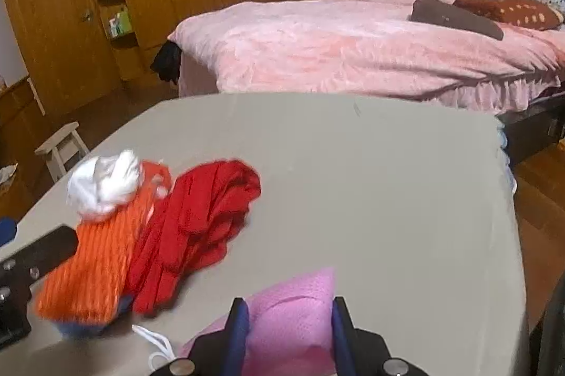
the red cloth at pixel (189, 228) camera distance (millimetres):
193
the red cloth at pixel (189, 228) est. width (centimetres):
6.0
